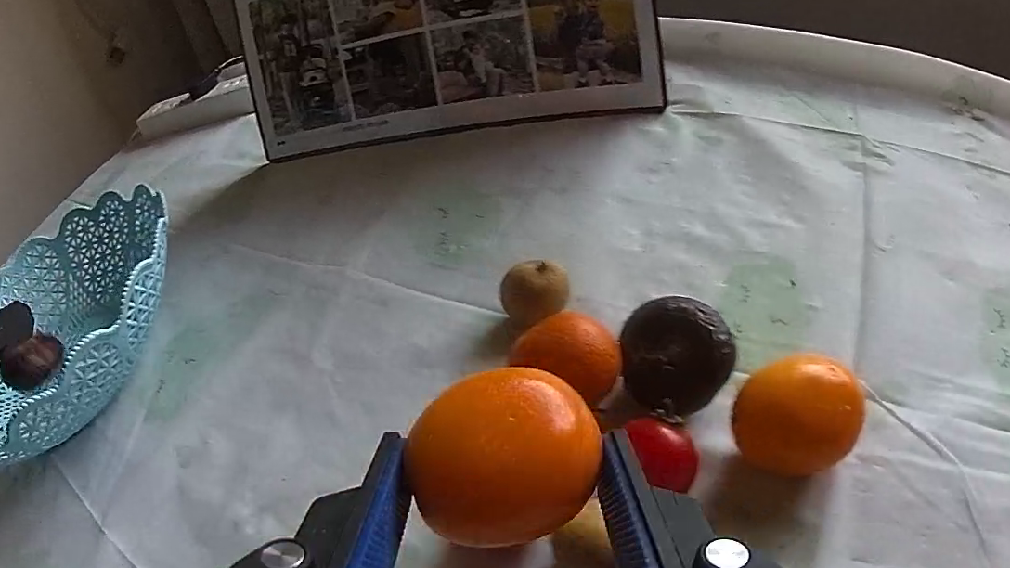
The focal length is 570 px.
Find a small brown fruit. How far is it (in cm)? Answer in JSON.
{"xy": [533, 289], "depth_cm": 21.9}
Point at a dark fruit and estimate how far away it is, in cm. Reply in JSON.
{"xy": [677, 343], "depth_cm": 18.1}
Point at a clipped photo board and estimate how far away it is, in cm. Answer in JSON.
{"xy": [507, 17], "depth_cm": 32.9}
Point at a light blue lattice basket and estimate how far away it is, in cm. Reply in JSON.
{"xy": [89, 280], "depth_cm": 31.9}
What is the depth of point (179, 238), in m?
0.356
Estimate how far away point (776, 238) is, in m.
0.237
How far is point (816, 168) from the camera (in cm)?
26.7
